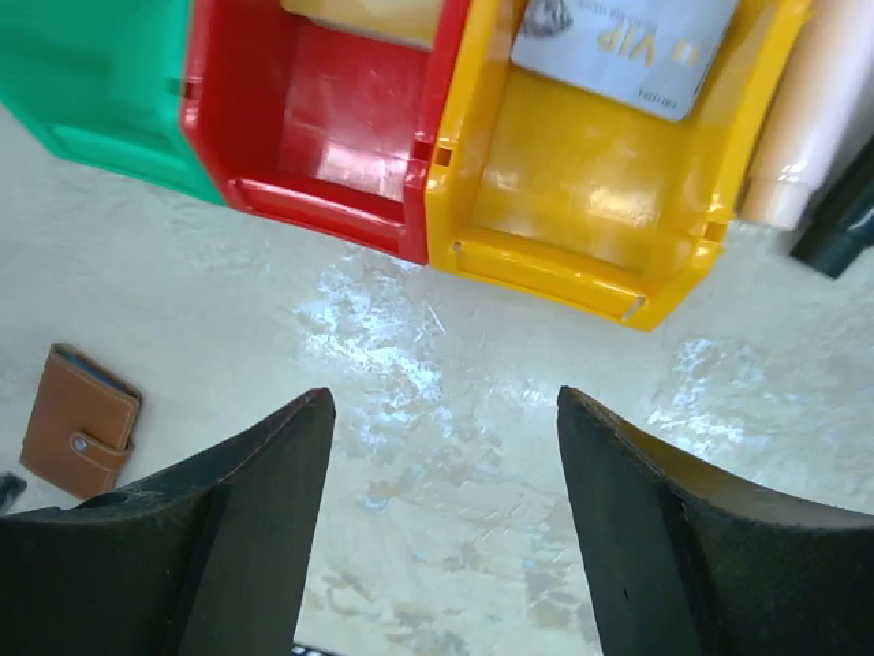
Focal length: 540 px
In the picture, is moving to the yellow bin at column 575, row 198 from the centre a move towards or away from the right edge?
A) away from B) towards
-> B) towards
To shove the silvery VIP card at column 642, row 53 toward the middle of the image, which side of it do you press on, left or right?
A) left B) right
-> B) right
